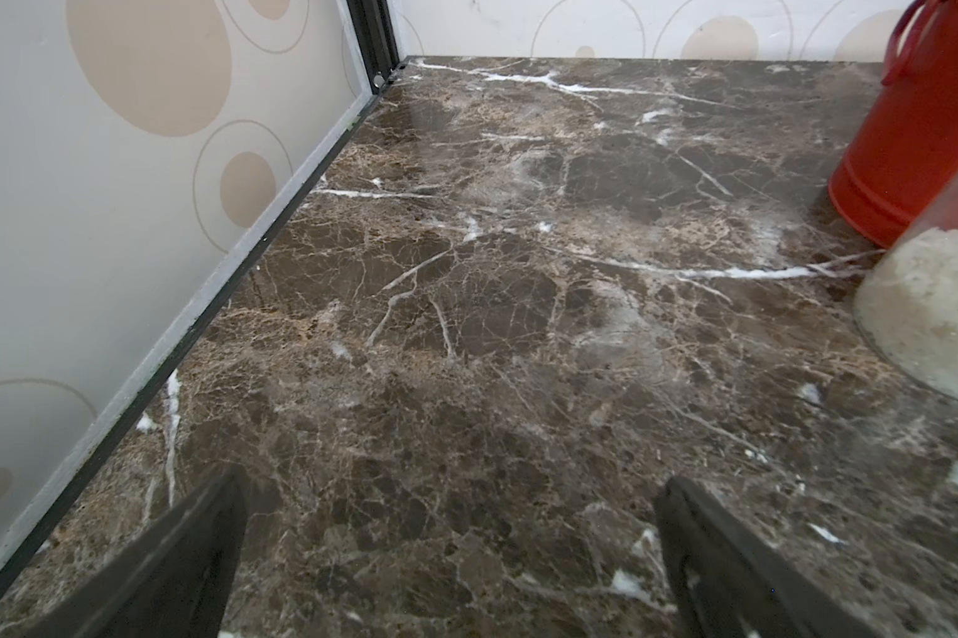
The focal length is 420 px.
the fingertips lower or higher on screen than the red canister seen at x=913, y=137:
lower
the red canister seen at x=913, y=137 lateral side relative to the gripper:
right
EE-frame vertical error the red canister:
up 5 cm
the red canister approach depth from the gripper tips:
12 cm
